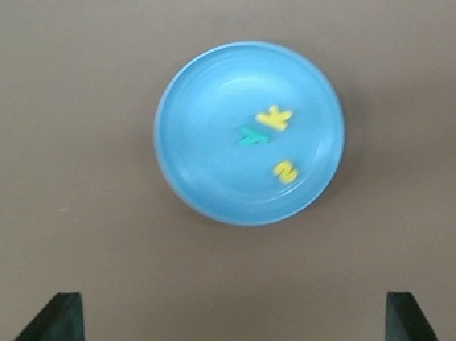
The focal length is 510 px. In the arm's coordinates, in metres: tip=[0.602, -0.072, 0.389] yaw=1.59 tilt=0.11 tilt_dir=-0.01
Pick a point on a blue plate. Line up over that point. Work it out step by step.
Blue plate: at (200, 146)
Spot straight below the gripper: (259, 95)
Offset right in the picture ~ -0.066 m
Offset up in the picture ~ -0.054 m
Picture right, in the arm's axes = (cos(yaw), sin(yaw)) = (cos(1.59), sin(1.59)) = (-0.019, 1.000)
Picture up, in the arm's axes = (-sin(yaw), cos(yaw)) = (-1.000, -0.019)
Move = offset right * picture right + offset up * picture up = -0.066 * (-0.019, 1.000) + (-0.054) * (-1.000, -0.019) = (0.055, -0.065) m
New position = tip + move = (0.602, -0.072) + (0.055, -0.065) = (0.657, -0.137) m
Distance to move = sqrt(0.055**2 + (-0.065)**2) = 0.085 m
Already lined up (within 0.02 m)? 0.085 >= 0.02, so no
